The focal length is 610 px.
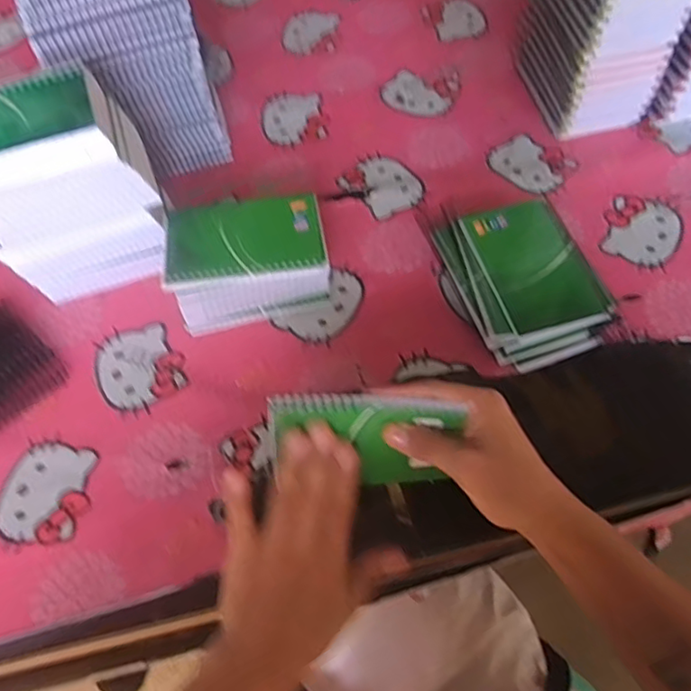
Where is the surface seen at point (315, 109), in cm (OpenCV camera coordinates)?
(-3.5, -27.2, 70.4)

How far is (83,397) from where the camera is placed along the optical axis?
535 millimetres

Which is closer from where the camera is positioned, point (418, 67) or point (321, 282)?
point (321, 282)

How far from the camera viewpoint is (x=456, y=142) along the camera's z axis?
2.185 ft

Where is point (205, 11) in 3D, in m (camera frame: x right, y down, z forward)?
(-0.185, -0.441, 0.804)

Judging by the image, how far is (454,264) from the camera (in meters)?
0.56

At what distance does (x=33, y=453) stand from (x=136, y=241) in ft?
0.67

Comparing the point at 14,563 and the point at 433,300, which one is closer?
the point at 14,563

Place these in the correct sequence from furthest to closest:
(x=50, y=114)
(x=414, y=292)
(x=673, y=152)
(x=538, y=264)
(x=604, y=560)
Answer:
(x=673, y=152)
(x=414, y=292)
(x=538, y=264)
(x=50, y=114)
(x=604, y=560)

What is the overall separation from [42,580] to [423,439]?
309mm

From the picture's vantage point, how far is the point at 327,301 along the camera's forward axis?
1.873 feet

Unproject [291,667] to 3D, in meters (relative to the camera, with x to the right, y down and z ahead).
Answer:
(-0.035, 0.213, 0.403)

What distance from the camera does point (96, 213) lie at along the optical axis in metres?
0.52

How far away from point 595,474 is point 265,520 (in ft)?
0.89

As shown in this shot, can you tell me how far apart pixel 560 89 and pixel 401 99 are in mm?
173

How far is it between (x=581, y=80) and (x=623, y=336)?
0.26 m

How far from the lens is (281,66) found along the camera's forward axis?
746mm

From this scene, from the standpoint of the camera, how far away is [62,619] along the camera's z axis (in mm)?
446

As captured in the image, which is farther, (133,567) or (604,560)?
(133,567)

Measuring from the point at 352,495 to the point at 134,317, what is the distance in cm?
28.7

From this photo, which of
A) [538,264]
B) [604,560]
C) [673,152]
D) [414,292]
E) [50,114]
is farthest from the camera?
[673,152]

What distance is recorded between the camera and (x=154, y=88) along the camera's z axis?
57.1 centimetres

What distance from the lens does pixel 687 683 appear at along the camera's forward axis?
1.303 ft
